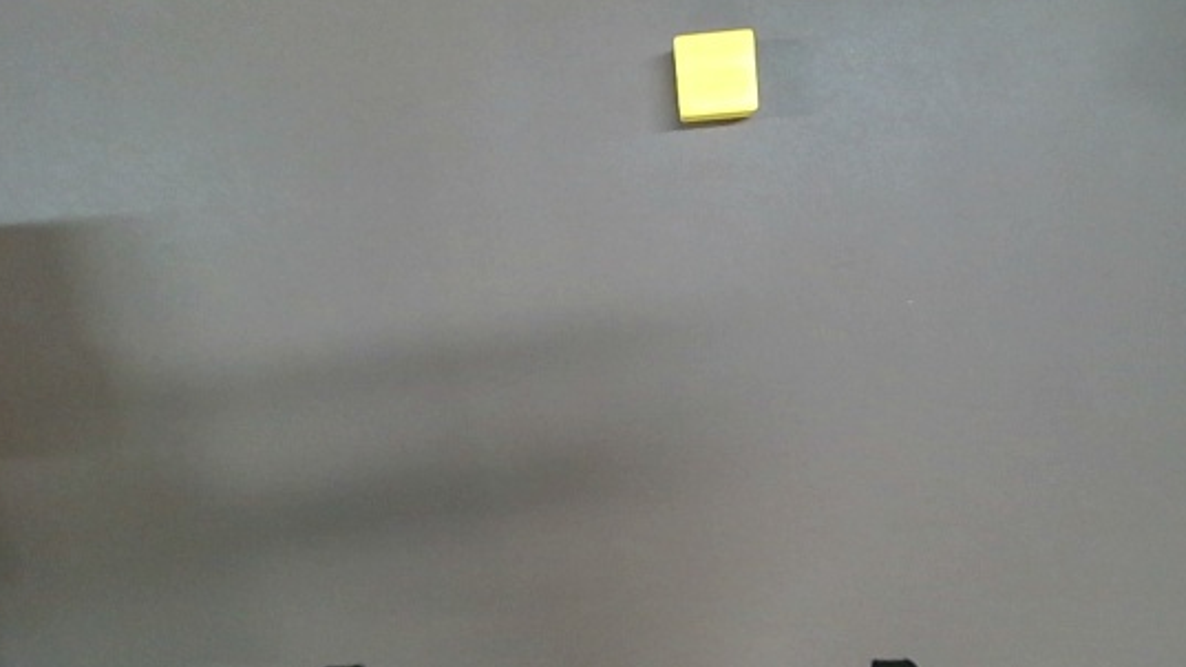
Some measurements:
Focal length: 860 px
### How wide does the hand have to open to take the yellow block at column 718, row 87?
5.0cm

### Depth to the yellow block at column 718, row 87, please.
52.3cm

